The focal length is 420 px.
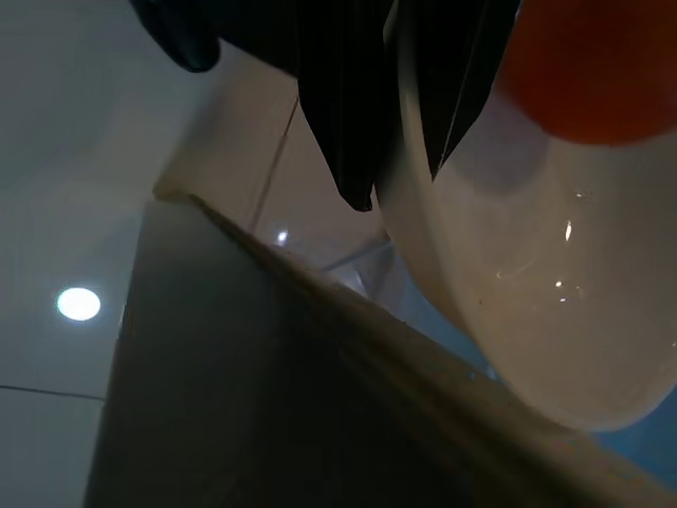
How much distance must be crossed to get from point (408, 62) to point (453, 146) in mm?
18

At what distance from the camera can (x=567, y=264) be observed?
14.3cm

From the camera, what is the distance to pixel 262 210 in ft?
2.300

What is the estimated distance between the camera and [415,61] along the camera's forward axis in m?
0.070

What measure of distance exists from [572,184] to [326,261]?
62.1 cm

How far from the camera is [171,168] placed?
0.633 meters

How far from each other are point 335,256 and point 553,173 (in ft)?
2.036

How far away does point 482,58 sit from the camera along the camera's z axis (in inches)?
2.66

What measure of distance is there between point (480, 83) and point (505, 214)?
0.071 metres

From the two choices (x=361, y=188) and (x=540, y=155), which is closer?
(x=361, y=188)

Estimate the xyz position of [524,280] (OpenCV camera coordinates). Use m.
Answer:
(0.061, 0.007, 0.138)

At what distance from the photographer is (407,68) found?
70mm

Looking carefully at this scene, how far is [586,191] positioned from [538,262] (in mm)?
31

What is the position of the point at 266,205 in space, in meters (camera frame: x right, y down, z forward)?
(-0.122, -0.092, 0.702)

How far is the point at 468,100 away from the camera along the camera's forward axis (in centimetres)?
7.3

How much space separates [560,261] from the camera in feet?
0.470

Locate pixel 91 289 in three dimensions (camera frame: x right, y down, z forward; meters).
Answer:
(-0.376, 0.043, 0.633)

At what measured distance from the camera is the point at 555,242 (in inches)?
5.67

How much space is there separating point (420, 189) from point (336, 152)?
0.058ft
